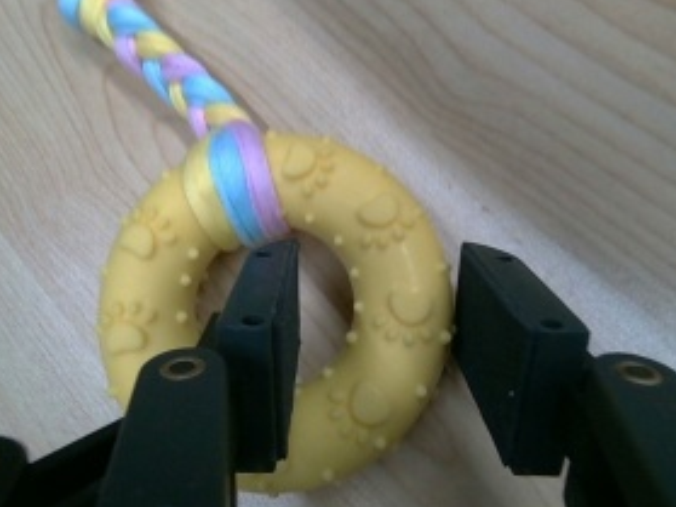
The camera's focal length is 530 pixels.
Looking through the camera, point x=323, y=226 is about 9.4 centimeters away.
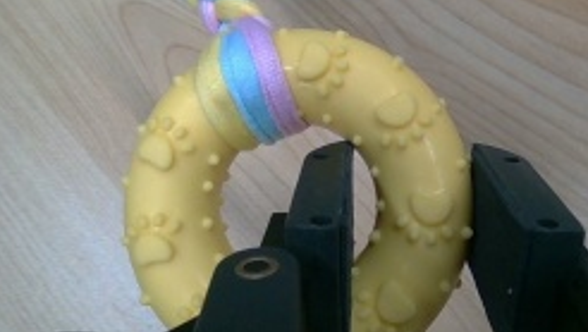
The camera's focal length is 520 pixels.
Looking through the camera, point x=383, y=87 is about 9.1 centimeters away.
